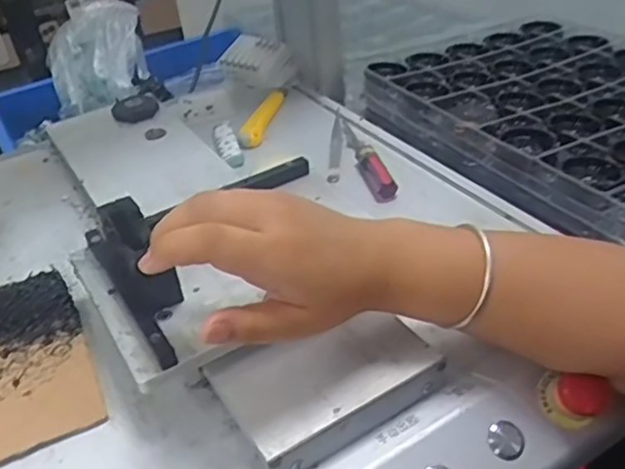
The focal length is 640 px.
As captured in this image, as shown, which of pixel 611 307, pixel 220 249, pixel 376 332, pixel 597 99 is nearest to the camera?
pixel 220 249

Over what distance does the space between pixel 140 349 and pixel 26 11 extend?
28.41 inches

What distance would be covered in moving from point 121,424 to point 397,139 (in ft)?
1.180

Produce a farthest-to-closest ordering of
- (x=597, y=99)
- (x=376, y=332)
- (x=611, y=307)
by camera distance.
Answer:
(x=597, y=99) → (x=376, y=332) → (x=611, y=307)

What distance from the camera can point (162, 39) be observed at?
3.289 feet

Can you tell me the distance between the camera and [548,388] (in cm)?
38.3

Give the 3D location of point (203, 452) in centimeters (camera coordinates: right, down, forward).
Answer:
(-6.2, 12.4, 36.5)

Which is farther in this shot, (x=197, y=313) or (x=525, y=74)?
(x=525, y=74)

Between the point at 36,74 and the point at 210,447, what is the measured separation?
776 mm

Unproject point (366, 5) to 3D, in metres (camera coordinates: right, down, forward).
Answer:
(0.084, -0.355, 0.990)

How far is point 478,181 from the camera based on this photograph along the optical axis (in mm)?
540

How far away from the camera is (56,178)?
628 mm

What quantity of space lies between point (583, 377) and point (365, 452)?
0.130 metres

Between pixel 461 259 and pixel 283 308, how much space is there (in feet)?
0.345

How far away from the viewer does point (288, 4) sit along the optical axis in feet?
2.265

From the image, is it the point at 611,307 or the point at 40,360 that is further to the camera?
the point at 40,360

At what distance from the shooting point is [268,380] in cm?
37.6

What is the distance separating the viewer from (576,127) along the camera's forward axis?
552mm

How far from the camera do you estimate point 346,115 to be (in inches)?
25.55

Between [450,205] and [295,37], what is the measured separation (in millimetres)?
288

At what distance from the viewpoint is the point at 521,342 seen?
1.207 ft

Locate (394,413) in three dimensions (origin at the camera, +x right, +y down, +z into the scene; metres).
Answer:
(0.048, 0.105, 0.372)

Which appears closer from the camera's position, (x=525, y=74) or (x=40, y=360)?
(x=40, y=360)
